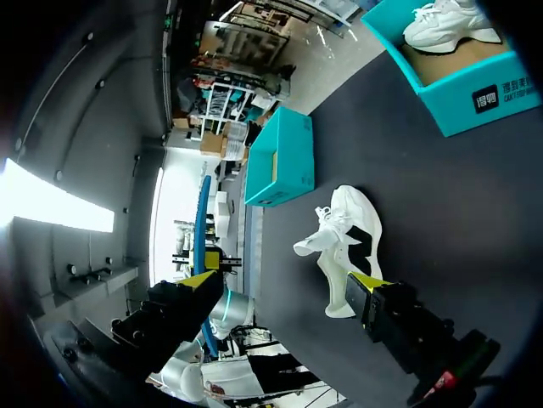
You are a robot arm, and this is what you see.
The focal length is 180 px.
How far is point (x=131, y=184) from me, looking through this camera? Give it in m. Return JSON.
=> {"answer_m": 3.45}
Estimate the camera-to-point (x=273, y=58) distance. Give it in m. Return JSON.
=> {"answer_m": 3.63}
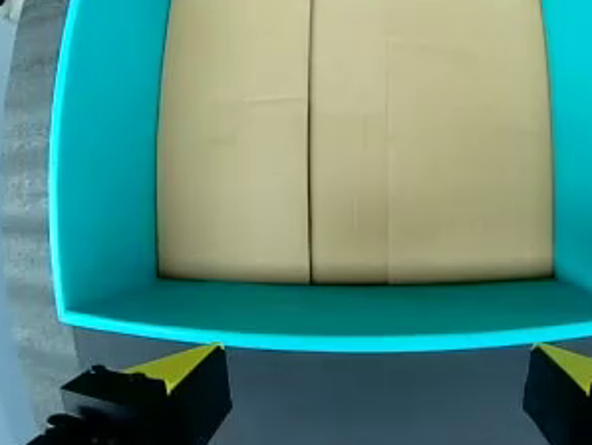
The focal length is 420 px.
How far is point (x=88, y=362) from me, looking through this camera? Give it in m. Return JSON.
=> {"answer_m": 0.41}
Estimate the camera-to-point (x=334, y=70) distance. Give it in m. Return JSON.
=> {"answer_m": 0.34}
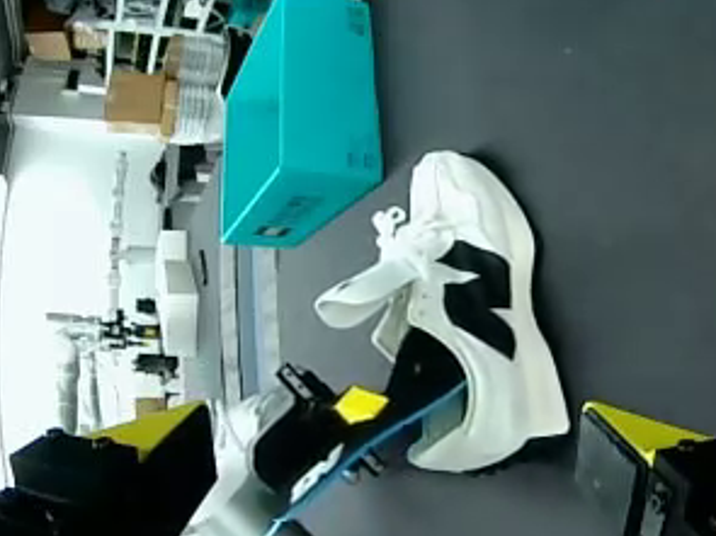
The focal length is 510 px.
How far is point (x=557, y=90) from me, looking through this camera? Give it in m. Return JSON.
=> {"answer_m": 0.38}
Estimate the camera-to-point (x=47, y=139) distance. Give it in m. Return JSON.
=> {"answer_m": 4.34}
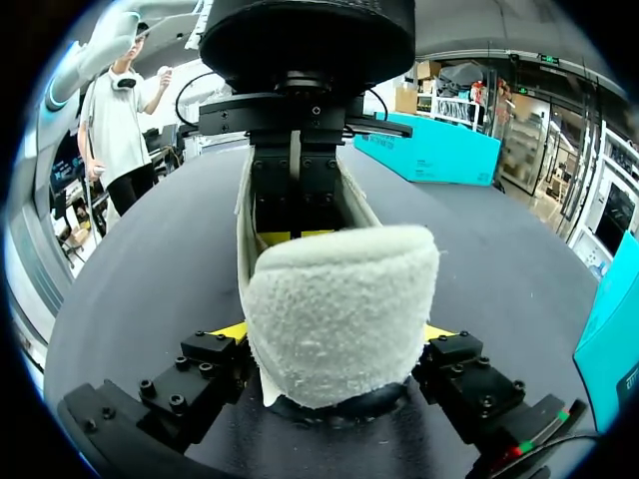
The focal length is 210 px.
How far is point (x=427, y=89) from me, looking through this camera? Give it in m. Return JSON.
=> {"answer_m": 3.15}
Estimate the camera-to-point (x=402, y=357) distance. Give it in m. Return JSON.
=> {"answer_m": 0.06}
